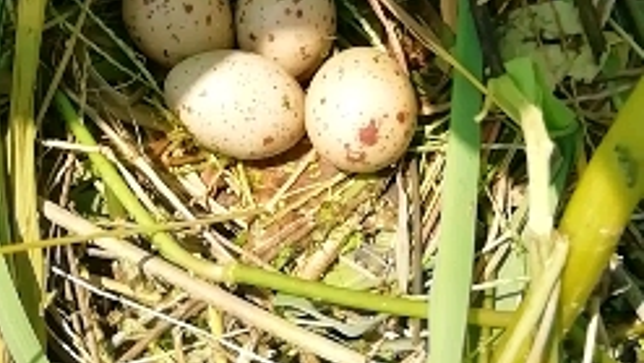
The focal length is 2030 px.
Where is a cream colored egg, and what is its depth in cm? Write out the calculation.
Location: (238, 103)
Edges: (165, 79), (303, 129)
Span in pixels = sqrt((303 - 165)^2 + (129 - 79)^2) = 147 px
Real span: about 4.2 cm
Depth = focal length * real span / span in pixels = 2030 * 4.2 / 147 = 58.0 cm
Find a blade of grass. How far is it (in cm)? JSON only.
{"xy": [452, 252], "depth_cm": 54.6}
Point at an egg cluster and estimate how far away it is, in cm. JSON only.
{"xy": [267, 66], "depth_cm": 58.5}
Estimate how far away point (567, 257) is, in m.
0.52
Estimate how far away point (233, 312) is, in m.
0.56
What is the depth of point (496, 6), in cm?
58.1
